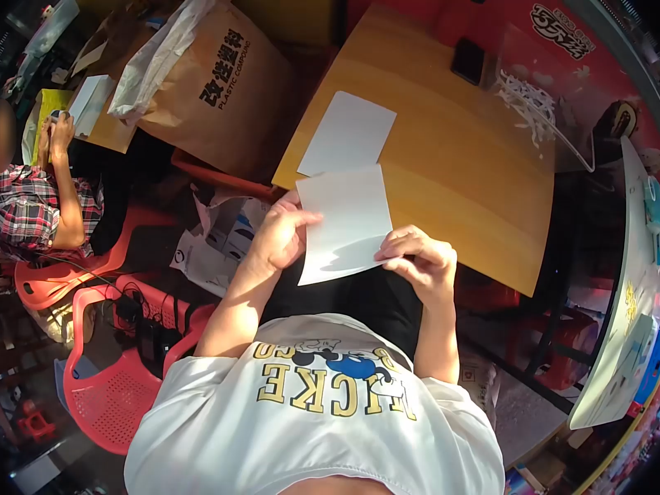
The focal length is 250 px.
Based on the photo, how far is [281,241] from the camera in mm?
333

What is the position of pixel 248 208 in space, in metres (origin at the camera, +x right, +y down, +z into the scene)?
(-0.234, -0.113, 0.701)

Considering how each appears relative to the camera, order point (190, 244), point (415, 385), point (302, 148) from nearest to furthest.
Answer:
point (415, 385) → point (302, 148) → point (190, 244)

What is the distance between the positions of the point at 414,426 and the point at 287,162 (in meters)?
0.438

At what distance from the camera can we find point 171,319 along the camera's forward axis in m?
0.668

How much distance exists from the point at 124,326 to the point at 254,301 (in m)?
0.725

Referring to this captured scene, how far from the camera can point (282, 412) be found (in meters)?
0.209

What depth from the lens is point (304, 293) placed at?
1.726ft

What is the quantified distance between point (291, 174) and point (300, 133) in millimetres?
84

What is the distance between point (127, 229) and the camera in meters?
0.671

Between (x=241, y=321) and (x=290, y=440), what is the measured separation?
0.664ft

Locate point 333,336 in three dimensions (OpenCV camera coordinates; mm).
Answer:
(7, 149, 409)

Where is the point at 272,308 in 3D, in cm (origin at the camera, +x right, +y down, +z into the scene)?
(-12.3, 13.2, 52.5)

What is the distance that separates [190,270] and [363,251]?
2.238ft

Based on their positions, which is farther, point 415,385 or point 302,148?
point 302,148

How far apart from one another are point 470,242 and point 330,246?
259mm

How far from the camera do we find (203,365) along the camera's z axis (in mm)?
294

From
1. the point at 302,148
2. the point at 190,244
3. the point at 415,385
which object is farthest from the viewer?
the point at 190,244

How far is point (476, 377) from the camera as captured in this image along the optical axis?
0.753 meters

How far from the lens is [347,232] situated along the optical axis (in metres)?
0.364

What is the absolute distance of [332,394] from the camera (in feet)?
0.820
